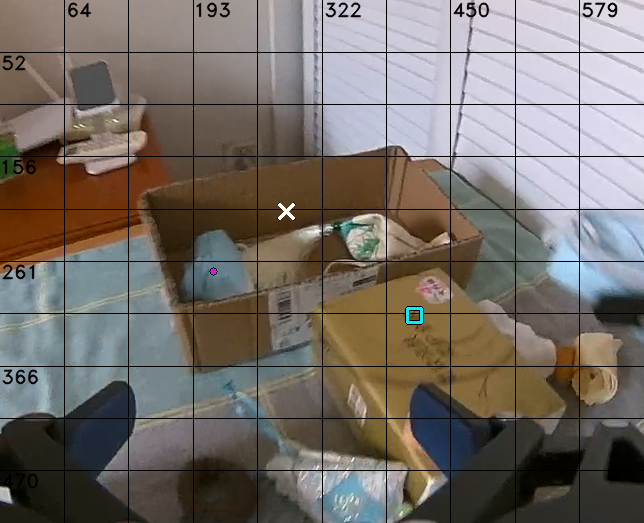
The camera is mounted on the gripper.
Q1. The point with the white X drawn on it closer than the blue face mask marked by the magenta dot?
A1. No

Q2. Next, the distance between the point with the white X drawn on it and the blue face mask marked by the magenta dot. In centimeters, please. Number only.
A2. 12.2

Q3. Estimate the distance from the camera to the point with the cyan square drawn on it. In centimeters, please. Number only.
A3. 28.9

